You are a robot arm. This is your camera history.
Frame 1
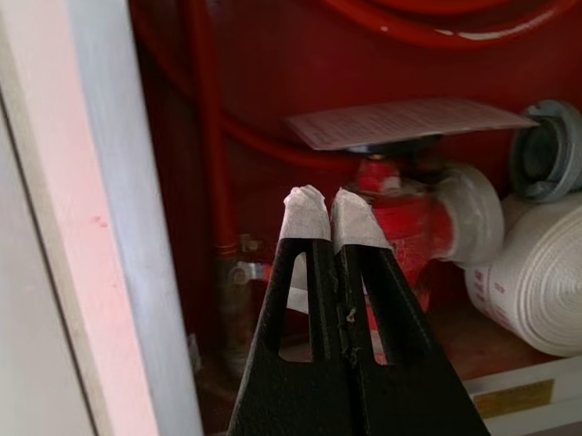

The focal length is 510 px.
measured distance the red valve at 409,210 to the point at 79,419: 53 centimetres.
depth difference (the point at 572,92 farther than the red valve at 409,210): 12 centimetres.
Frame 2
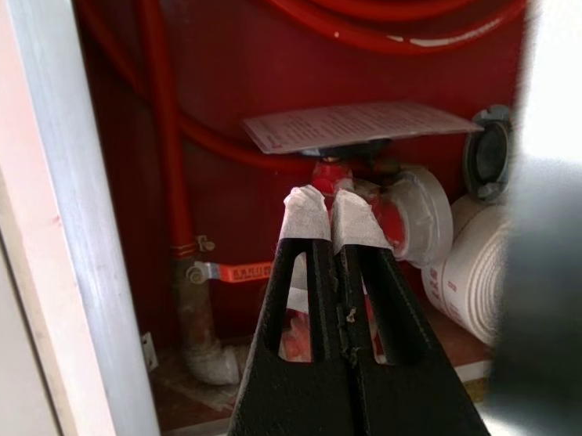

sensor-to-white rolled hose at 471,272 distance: 55 centimetres.
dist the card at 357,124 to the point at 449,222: 14 centimetres.
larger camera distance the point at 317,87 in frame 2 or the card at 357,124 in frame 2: The point at 317,87 in frame 2.
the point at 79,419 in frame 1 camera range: 68 centimetres.
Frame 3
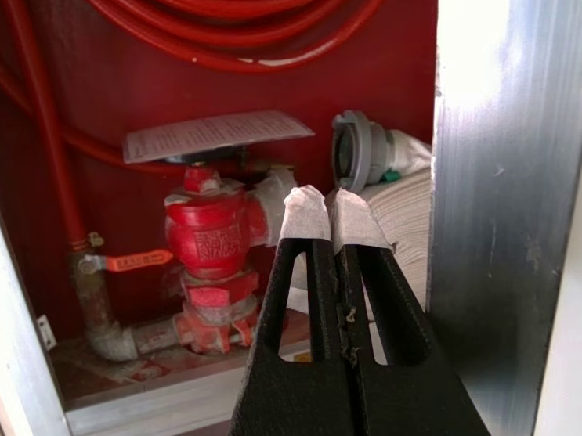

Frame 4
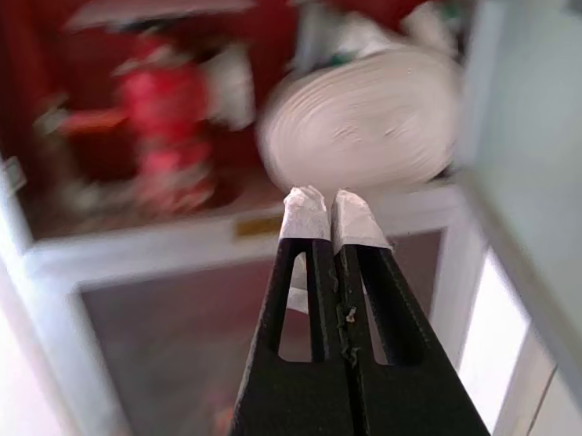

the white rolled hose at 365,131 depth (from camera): 71 centimetres.
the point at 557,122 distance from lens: 49 centimetres.
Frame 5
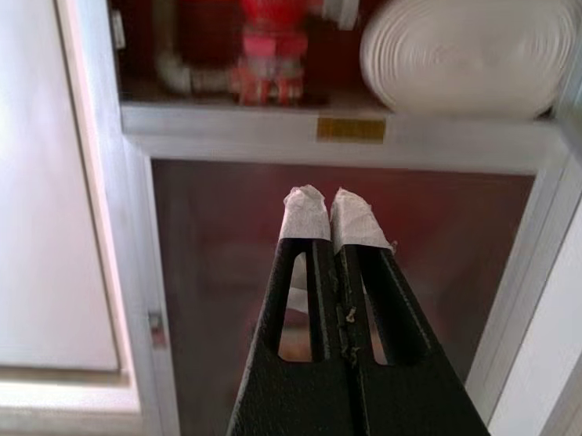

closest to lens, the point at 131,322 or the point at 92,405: The point at 131,322.
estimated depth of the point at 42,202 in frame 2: 55 centimetres.
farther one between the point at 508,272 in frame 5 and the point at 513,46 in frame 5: The point at 508,272 in frame 5.
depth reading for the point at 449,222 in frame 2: 51 centimetres.
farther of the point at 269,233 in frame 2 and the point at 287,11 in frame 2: The point at 269,233 in frame 2.
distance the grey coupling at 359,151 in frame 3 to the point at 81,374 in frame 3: 44 centimetres.
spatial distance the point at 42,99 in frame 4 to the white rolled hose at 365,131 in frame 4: 43 centimetres.
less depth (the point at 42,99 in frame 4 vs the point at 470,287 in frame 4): The point at 42,99 in frame 4.
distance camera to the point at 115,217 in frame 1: 36 centimetres.
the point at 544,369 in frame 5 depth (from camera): 84 centimetres.
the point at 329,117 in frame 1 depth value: 51 centimetres.
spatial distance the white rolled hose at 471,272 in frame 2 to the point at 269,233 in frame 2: 23 centimetres.
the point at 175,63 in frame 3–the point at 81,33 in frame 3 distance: 11 centimetres.
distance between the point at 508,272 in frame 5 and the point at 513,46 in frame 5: 36 centimetres.
